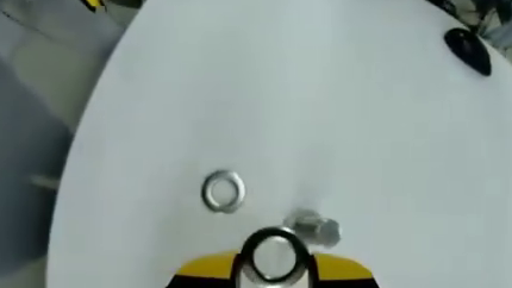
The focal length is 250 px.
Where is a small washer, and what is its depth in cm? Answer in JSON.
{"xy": [229, 207], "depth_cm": 20.4}
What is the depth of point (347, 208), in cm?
21.6
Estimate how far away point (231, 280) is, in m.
0.081
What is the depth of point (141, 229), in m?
0.189
